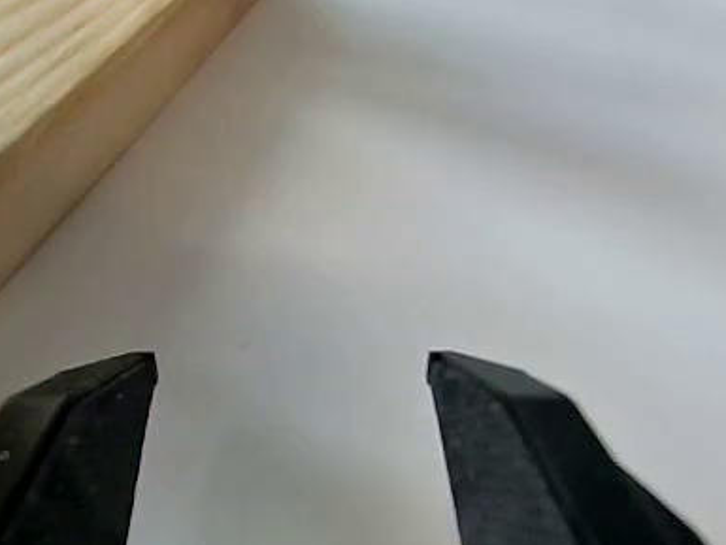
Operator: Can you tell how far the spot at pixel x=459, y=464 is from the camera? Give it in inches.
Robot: 3.5 in.
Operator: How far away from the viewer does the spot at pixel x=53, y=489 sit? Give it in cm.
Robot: 5.9 cm.
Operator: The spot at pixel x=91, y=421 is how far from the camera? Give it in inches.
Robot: 2.8 in.
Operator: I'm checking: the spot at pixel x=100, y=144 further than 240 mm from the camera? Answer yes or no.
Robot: No.
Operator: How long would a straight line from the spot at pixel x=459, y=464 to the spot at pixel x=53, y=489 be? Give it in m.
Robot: 0.057 m.
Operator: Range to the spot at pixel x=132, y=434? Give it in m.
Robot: 0.086 m.
